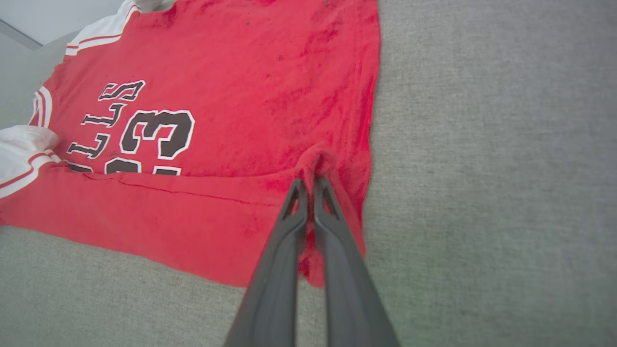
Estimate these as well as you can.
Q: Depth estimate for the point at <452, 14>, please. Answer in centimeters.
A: 16.7 cm
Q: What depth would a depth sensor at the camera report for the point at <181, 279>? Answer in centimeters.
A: 15.6 cm
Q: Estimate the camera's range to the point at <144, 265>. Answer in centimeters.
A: 16.8 cm
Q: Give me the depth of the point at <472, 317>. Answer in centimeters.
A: 10.9 cm
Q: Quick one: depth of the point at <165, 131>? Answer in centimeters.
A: 19.6 cm
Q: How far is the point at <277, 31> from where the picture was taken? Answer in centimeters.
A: 19.6 cm
